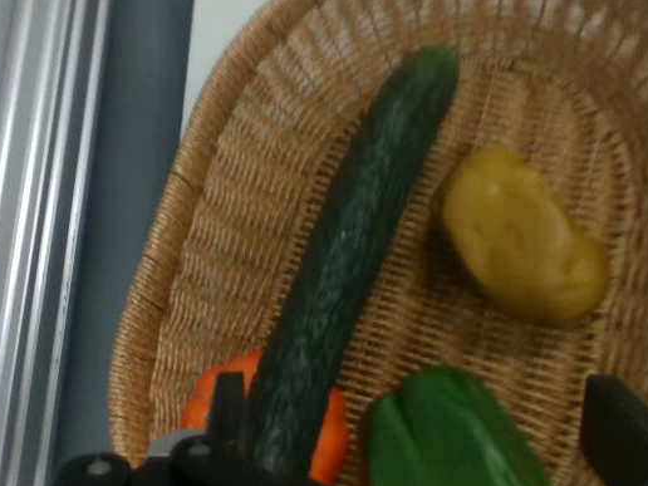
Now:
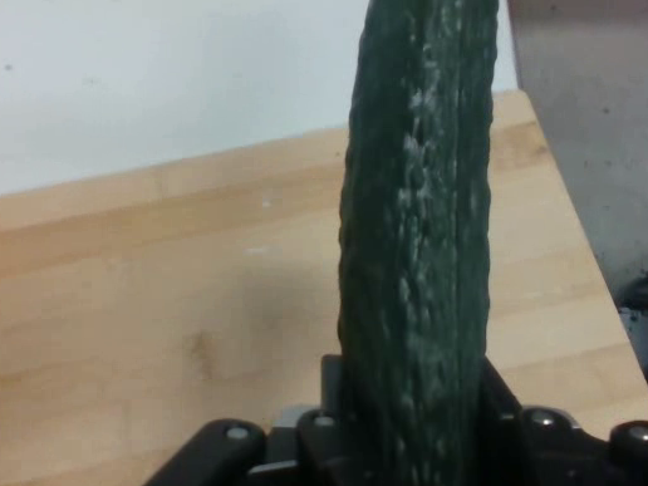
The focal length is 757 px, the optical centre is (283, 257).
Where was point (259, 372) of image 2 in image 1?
out of view
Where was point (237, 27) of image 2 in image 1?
out of view
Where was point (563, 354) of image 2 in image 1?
out of view
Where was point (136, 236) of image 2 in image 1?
out of view
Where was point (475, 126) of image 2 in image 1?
moved
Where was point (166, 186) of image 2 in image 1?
out of view
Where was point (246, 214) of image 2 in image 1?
out of view
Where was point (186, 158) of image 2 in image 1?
out of view
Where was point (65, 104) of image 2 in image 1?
out of view
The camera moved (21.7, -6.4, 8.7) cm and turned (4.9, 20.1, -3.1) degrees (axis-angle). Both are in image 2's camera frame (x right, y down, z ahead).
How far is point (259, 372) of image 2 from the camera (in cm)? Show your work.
Same point in image 1: out of view, so can't triangulate
Depth: about 33.7 cm
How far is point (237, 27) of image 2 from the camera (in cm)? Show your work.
Same point in image 1: out of view, so can't triangulate
Depth: about 41.4 cm
